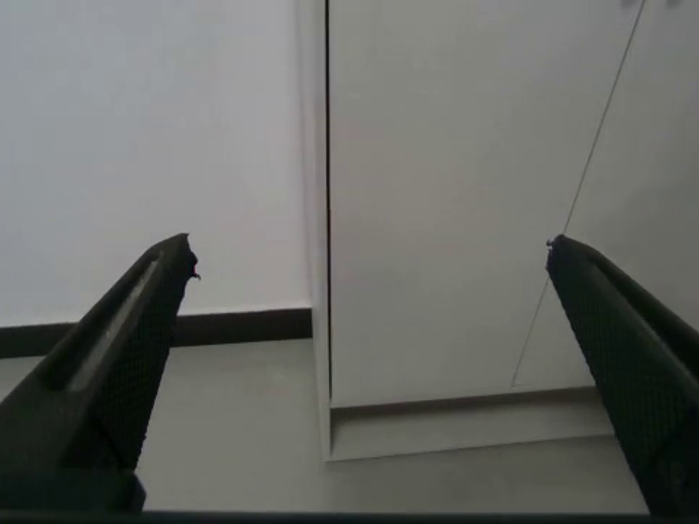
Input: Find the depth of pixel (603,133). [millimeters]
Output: 378 millimeters.
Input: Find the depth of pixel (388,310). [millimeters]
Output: 457 millimeters.
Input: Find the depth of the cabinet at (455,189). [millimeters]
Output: 388 millimeters.
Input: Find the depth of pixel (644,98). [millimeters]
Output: 365 millimeters.
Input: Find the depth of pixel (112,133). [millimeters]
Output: 548 millimeters.
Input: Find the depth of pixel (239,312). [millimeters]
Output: 707 millimeters.
